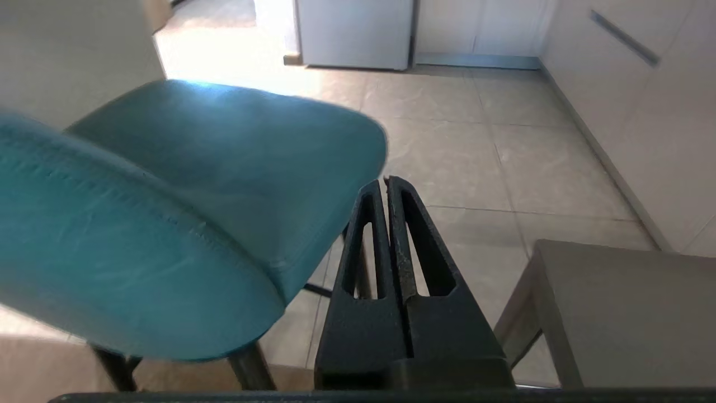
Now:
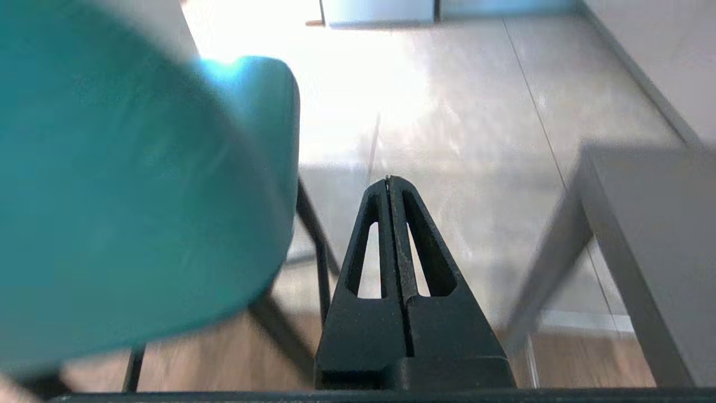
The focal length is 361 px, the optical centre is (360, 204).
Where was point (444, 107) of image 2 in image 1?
[413, 154]
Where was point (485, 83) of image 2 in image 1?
[453, 134]
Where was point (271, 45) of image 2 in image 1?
[247, 77]
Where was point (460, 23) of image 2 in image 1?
[432, 73]
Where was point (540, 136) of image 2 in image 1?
[502, 190]
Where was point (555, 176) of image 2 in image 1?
[515, 231]
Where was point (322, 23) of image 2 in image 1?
[300, 60]
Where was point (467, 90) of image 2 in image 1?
[436, 140]
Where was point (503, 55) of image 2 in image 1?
[471, 107]
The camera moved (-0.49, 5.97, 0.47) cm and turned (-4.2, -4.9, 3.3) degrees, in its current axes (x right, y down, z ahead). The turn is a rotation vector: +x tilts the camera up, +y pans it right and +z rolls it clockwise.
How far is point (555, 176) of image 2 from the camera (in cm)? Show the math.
Same point in image 1: (515, 231)
Lens distortion: small
Corrected for the turn = (515, 231) rotated by (4.2, 4.9, -3.3) degrees = (553, 195)
Shift in y = 195 − 176 = 19 px
Pixels from centre = 195 − 204 = -9 px
Depth = (focal length × move down − pixels from centre × move ahead) ÷ shift = (361 × 5.97 − (-9) × 0.47) ÷ 19 = (2155.17 − (-4.23)) ÷ 19 = 2159.4 ÷ 19 = 113.7 cm
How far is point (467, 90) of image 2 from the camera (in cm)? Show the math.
Same point in image 1: (436, 140)
Lens distortion: small
Corrected for the turn = (436, 140) rotated by (4.2, 4.9, -3.3) degrees = (466, 105)
Shift in y = 105 − 90 = 15 px
Pixels from centre = 105 − 204 = -99 px
Depth = (focal length × move down − pixels from centre × move ahead) ÷ shift = (361 × 5.97 − (-99) × 0.47) ÷ 15 = (2155.17 − (-46.53)) ÷ 15 = 2201.7 ÷ 15 = 146.8 cm
